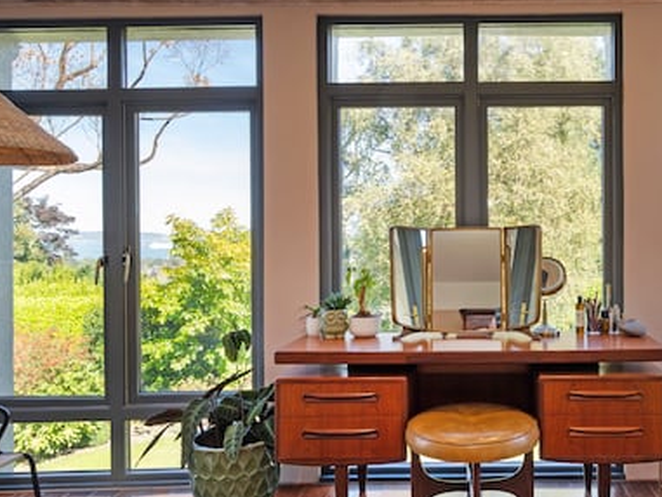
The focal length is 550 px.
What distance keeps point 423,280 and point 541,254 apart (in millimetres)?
668

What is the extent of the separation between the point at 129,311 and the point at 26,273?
0.61 m

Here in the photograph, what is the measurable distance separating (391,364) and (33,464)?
6.57 ft

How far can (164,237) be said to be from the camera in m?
3.51

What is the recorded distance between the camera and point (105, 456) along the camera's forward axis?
360 cm

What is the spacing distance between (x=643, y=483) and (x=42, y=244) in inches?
143

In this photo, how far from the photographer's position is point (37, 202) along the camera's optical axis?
3674 millimetres

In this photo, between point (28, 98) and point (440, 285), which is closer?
point (440, 285)

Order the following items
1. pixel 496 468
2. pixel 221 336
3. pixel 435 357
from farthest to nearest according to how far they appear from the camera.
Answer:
pixel 221 336 > pixel 496 468 > pixel 435 357

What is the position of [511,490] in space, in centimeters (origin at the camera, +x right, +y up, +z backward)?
(82, -109, -236)

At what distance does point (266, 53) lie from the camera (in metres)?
3.25

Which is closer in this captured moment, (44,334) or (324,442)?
(324,442)

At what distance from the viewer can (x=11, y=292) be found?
371cm

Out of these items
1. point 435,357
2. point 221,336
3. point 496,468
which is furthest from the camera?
point 221,336

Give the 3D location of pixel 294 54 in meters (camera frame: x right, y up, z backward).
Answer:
(-0.16, 1.08, -3.22)

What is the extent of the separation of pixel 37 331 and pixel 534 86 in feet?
10.4

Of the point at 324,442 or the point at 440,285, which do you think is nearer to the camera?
the point at 324,442

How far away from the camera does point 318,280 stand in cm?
322

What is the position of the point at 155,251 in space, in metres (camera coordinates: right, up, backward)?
(-0.93, -0.02, -3.53)

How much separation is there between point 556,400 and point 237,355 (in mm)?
1528

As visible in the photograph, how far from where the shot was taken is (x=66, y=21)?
11.8 feet

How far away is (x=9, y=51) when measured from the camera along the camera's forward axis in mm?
3733

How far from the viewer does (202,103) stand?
136 inches
